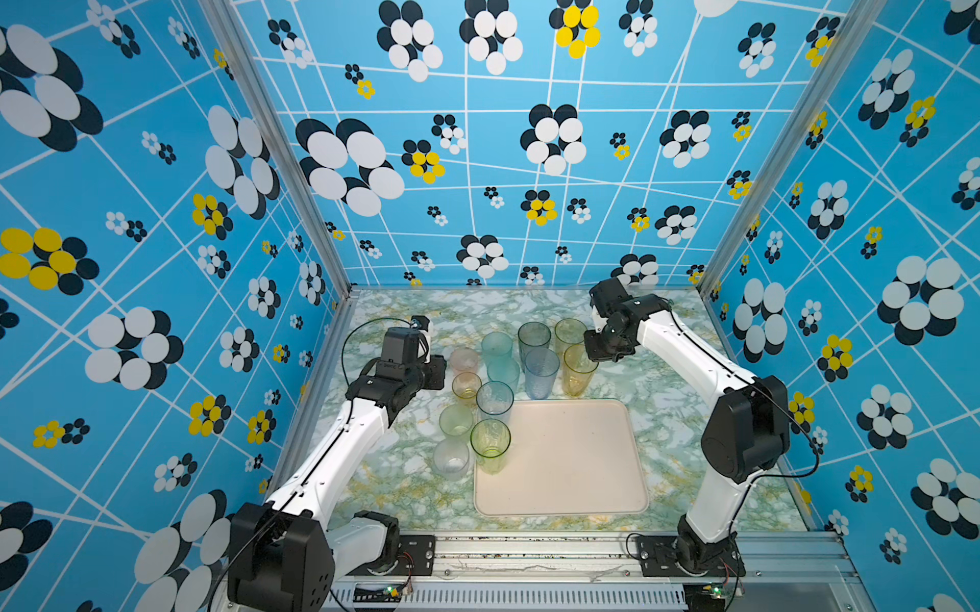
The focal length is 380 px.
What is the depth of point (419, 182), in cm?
99.0
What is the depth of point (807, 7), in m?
0.71
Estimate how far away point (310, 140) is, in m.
0.90
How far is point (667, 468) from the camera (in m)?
0.86
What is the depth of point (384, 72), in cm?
81.1
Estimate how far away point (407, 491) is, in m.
0.84
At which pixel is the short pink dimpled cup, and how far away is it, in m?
(463, 359), 1.014 m
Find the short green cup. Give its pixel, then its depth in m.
(456, 419), 0.935 m
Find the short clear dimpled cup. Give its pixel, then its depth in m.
(450, 459), 0.876 m
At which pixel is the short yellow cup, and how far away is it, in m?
(466, 385), 0.973 m
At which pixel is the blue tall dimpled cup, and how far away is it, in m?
(540, 362), 0.945 m
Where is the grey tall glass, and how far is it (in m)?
(534, 335), 0.964 m
